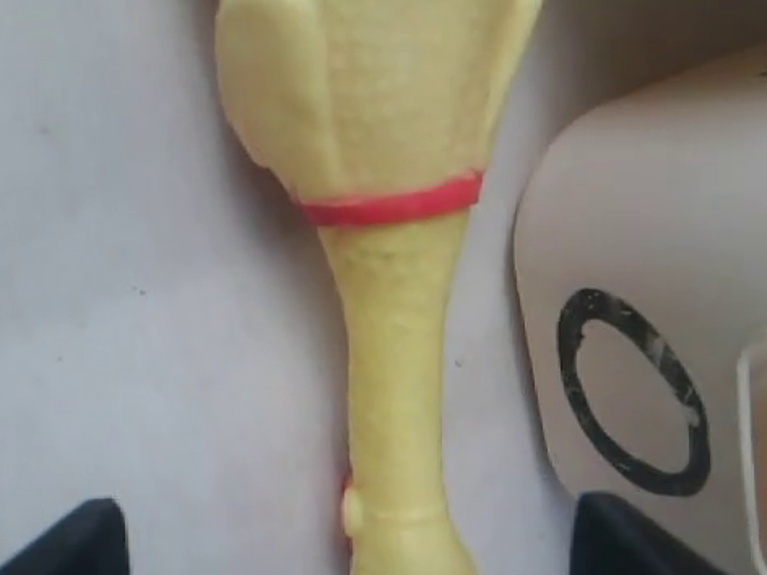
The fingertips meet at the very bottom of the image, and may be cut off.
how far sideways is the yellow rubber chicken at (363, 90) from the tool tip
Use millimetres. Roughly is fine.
4 millimeters right
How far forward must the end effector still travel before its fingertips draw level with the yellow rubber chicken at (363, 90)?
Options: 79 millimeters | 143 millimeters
79 millimeters
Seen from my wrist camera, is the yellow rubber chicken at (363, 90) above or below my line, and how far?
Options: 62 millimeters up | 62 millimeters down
62 millimeters up
